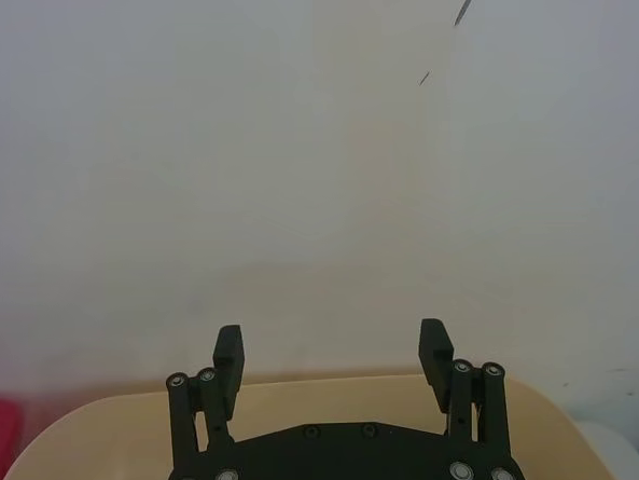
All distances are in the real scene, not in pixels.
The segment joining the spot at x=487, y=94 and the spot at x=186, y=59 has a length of 13.1 centimetres.
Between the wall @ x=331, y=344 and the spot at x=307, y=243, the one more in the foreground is the spot at x=307, y=243.
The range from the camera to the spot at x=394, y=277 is 25.7 centimetres.
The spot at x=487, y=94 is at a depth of 19.2 centimetres.
